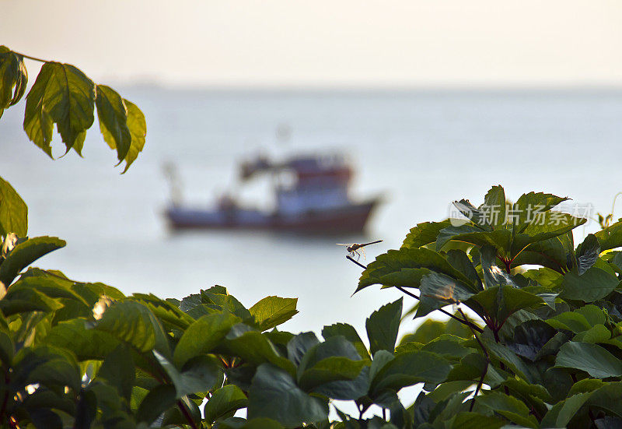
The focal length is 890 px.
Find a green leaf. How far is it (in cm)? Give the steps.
Position in the image: (404, 261)
Opposite edges: (361, 276), (459, 271)
Size in the image = √((459 − 361)² + (276 − 271)²) = 98 px
True size ≈ 9.5 cm
Distance = focal length × true size / size in the image = 890 × 9.5 / 98 = 86.3 cm
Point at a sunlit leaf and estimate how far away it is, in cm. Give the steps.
Position in the image: (59, 106)
Opposite edges: (46, 152), (70, 65)
Size in the image = √((70 − 46)² + (152 − 65)²) = 90 px
True size ≈ 9.0 cm
Distance = focal length × true size / size in the image = 890 × 9.0 / 90 = 89.0 cm
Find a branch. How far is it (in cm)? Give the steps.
Position in the image: (418, 299)
Opposite edges: (345, 257), (482, 332)
Size in the image = √((482 − 345)² + (332 − 257)²) = 156 px
True size ≈ 15.1 cm
Distance = focal length × true size / size in the image = 890 × 15.1 / 156 = 86.1 cm
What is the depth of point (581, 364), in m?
0.854
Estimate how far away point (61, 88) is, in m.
0.875
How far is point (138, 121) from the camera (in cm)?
89.0
